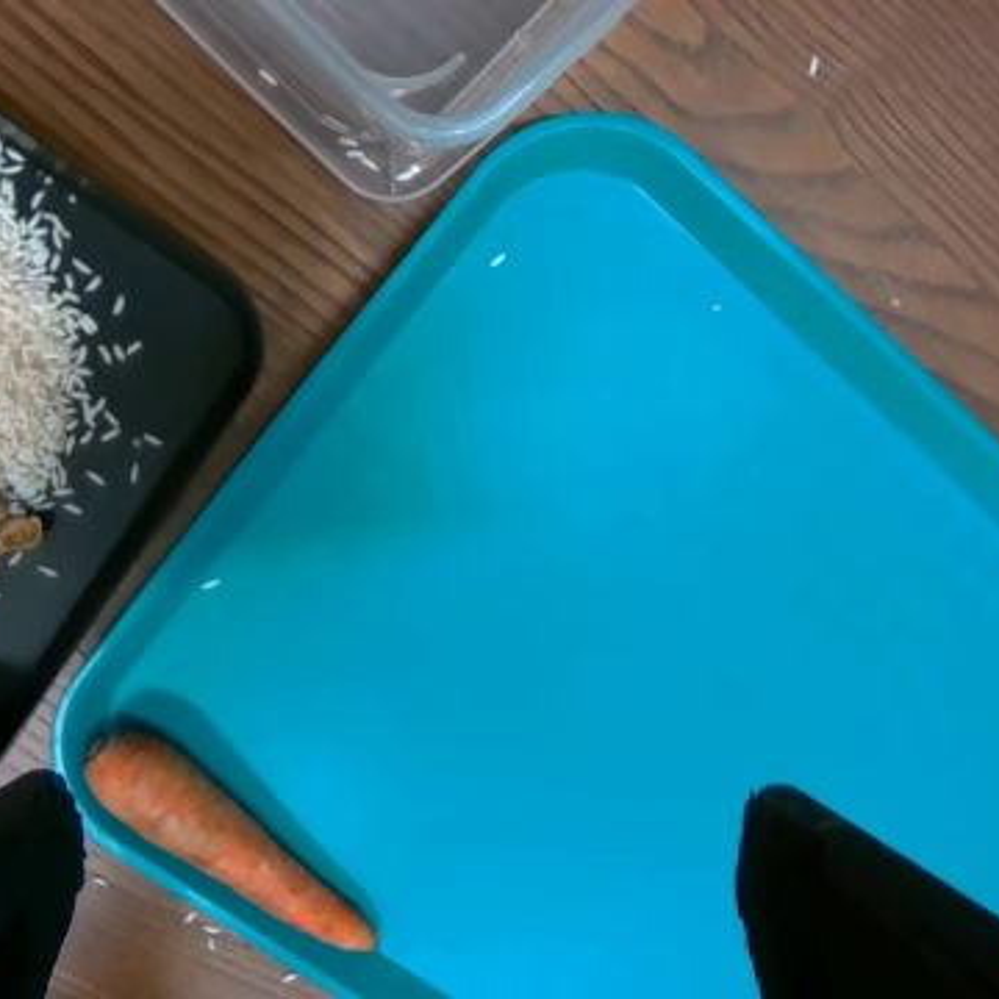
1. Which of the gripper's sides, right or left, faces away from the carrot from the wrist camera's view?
right
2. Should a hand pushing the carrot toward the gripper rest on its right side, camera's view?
no
